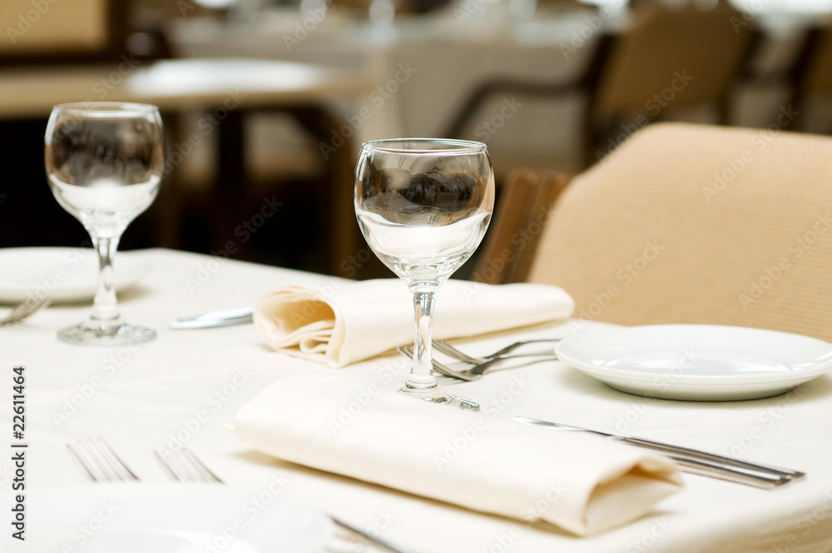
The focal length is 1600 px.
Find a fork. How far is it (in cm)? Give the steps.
Pixel: (474, 369)
Endpoints: (399, 352), (556, 359)
Span in the image = √((556 - 399)² + (359 - 352)²) = 157 px
Physical span ≈ 10.3 cm
Depth = focal length · physical span / span in the image = 1600 · 10.3 / 157 = 105.0 cm
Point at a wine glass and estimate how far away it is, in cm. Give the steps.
Pixel: (424, 226)
Endpoints: (422, 138), (432, 401)
Span in the image = √((432 - 422)² + (401 - 138)²) = 263 px
Physical span ≈ 15.3 cm
Depth = focal length · physical span / span in the image = 1600 · 15.3 / 263 = 93.1 cm
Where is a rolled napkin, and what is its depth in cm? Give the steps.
Pixel: (456, 452)
Endpoints: (243, 409), (679, 489)
Span in the image = √((679 - 243)² + (489 - 409)²) = 443 px
Physical span ≈ 22.4 cm
Depth = focal length · physical span / span in the image = 1600 · 22.4 / 443 = 80.9 cm
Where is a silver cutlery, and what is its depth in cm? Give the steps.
Pixel: (694, 459)
Endpoints: (517, 416), (801, 476)
Span in the image = √((801 - 517)² + (476 - 416)²) = 290 px
Physical span ≈ 15.3 cm
Depth = focal length · physical span / span in the image = 1600 · 15.3 / 290 = 84.4 cm
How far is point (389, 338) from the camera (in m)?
1.09
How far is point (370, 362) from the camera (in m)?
1.09
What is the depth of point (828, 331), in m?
1.38
